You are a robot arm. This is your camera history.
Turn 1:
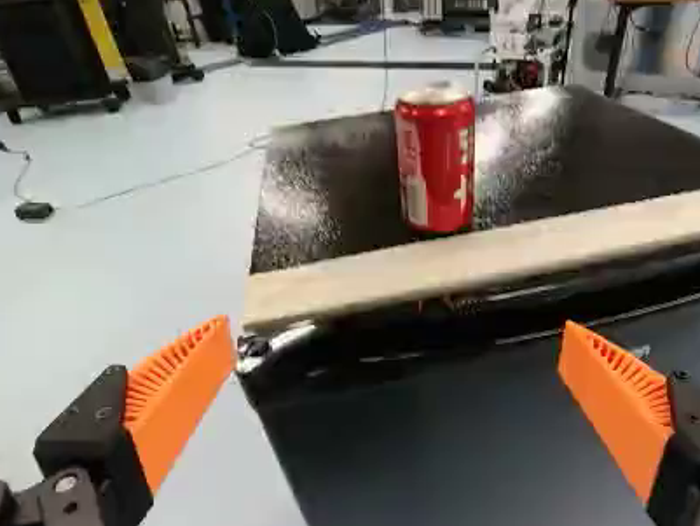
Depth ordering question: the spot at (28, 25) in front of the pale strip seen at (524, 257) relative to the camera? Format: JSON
{"value": false}

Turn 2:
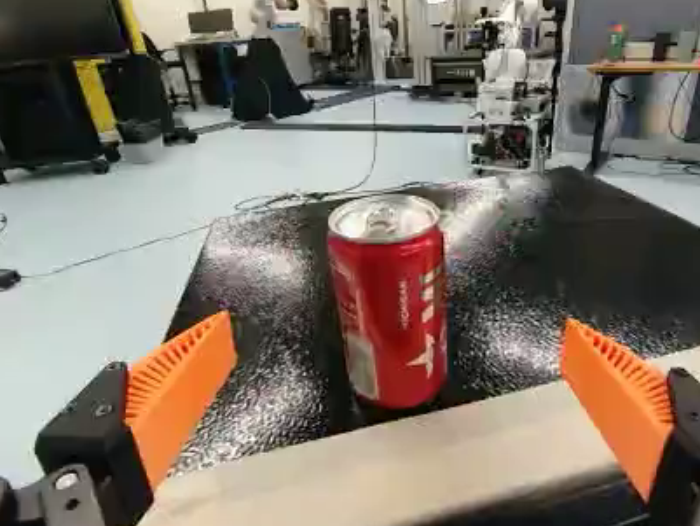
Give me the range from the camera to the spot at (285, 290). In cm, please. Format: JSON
{"value_cm": 38.8}

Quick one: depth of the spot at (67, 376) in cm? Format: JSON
{"value_cm": 151.4}

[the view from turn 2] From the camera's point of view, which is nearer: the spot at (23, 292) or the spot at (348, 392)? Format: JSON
{"value": "spot at (348, 392)"}

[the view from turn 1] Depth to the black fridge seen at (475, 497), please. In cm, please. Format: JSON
{"value_cm": 37.8}

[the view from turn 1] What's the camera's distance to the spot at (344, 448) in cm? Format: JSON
{"value_cm": 30.7}

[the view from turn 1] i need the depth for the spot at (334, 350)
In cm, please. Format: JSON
{"value_cm": 27.3}

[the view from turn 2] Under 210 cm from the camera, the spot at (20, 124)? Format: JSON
{"value": false}

